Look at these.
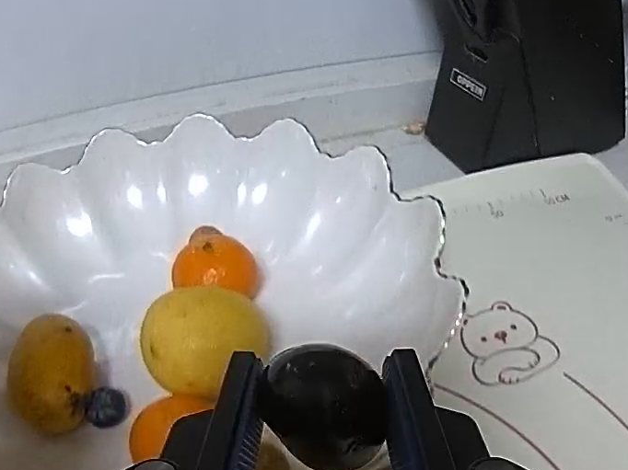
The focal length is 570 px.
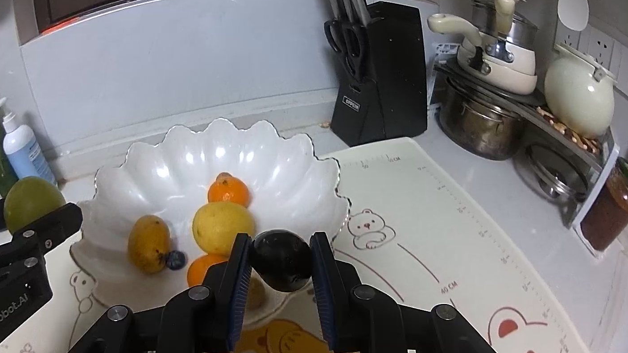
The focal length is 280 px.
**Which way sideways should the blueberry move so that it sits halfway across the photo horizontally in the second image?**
right

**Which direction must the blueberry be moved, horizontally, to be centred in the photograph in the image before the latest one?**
right

